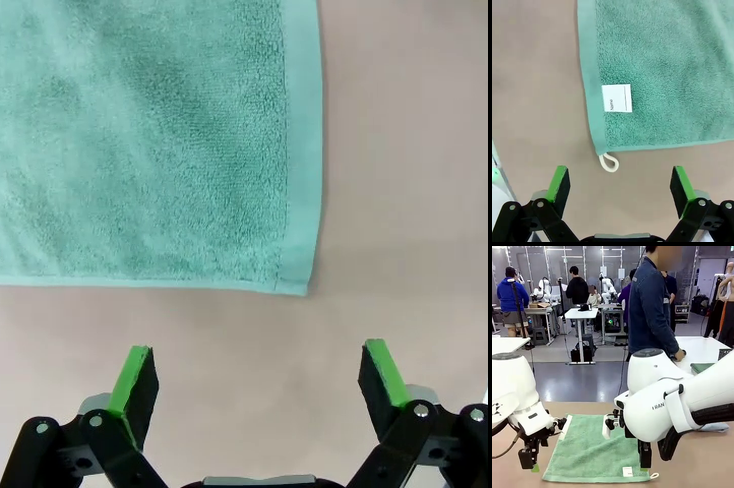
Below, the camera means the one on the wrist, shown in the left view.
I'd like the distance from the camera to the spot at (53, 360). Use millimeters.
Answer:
242 millimeters
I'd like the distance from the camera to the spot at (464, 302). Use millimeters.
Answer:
199 millimeters
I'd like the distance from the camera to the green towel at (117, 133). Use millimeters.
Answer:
187 millimeters
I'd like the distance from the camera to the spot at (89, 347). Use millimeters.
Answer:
234 millimeters
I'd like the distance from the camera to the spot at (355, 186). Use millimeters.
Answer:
185 millimeters
